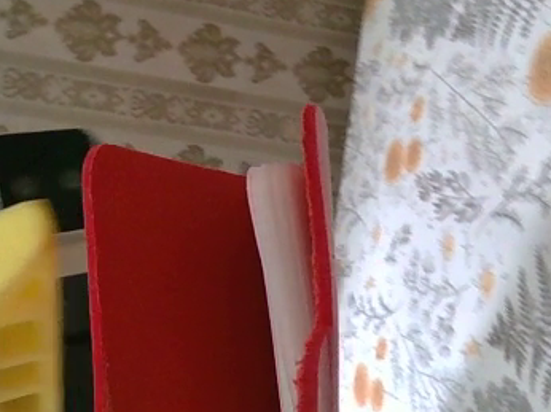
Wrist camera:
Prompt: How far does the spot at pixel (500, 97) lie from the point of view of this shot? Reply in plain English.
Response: The spot at pixel (500, 97) sits 0.388 m from the camera.

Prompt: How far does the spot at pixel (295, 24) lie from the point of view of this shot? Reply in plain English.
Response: The spot at pixel (295, 24) sits 0.754 m from the camera.

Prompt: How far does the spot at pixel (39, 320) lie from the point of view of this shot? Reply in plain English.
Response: The spot at pixel (39, 320) sits 0.151 m from the camera.

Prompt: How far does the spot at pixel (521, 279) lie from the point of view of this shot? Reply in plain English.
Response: The spot at pixel (521, 279) sits 0.341 m from the camera.

